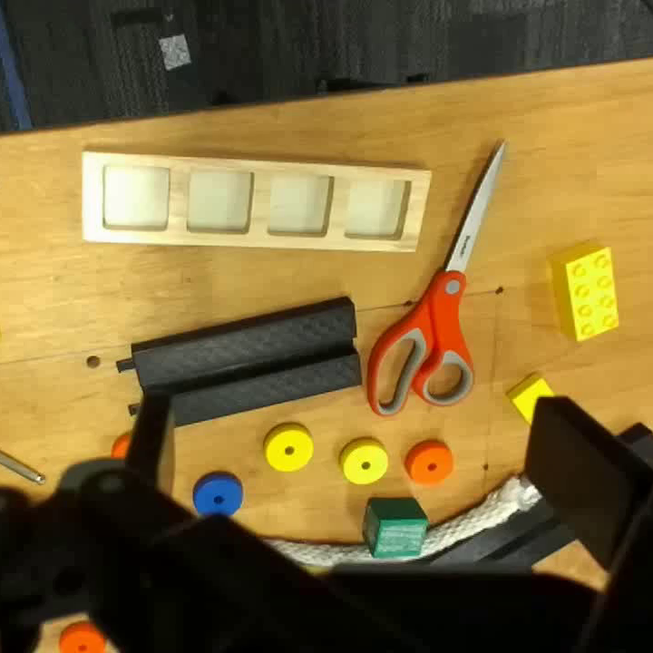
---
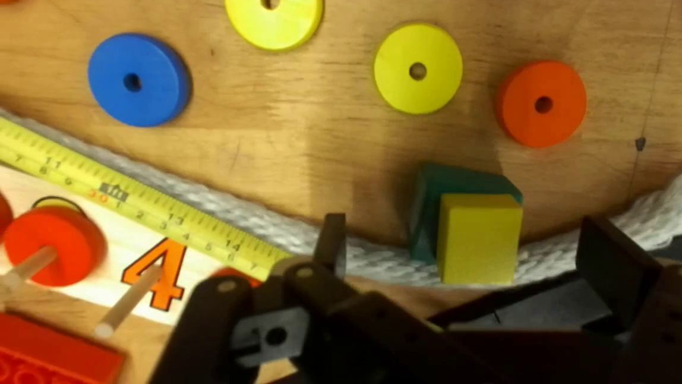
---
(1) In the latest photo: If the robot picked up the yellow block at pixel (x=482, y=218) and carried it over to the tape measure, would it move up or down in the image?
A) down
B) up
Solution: B)
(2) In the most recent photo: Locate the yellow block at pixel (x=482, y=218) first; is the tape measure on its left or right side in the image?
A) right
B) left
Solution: B)
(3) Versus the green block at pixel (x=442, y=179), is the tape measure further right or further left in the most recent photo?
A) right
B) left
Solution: B)
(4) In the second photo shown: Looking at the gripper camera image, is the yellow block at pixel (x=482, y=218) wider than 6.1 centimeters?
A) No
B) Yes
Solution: A)
